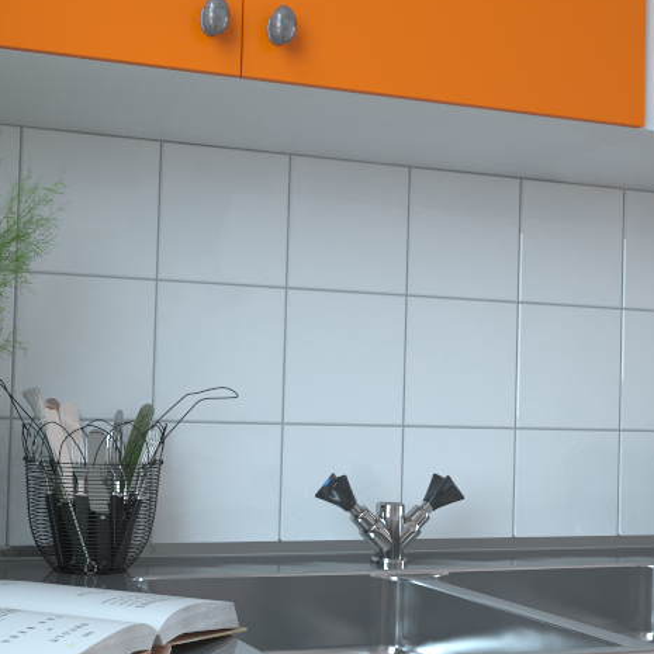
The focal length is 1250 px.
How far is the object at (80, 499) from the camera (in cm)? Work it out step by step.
Opposite edges: (78, 444), (84, 565)
Actual size ≈ 14.8 cm
Apparent size = √((84 - 78)² + (565 - 444)²) = 121 px
Distance = focal length × actual size / apparent size = 1250 × 14.8 / 121 = 152.9 cm
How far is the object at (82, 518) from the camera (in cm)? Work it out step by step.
Opposite edges: (72, 403), (86, 571)
Actual size ≈ 20.8 cm
Apparent size = √((86 - 72)² + (571 - 403)²) = 169 px
Distance = focal length × actual size / apparent size = 1250 × 20.8 / 169 = 153.8 cm
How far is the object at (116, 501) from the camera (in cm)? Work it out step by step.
Opposite edges: (114, 426), (115, 562)
Actual size ≈ 16.6 cm
Apparent size = √((115 - 114)² + (562 - 426)²) = 136 px
Distance = focal length × actual size / apparent size = 1250 × 16.6 / 136 = 152.6 cm
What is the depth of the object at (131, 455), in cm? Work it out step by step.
Opposite edges: (148, 403), (119, 493)
Actual size ≈ 11.7 cm
Apparent size = √((148 - 119)² + (493 - 403)²) = 95 px
Distance = focal length × actual size / apparent size = 1250 × 11.7 / 95 = 153.9 cm
